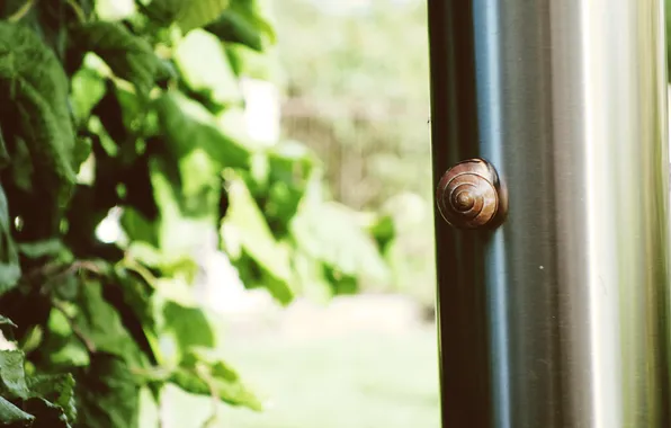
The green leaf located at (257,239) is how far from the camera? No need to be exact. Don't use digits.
twenty-four inches
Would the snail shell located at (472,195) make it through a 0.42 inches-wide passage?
no
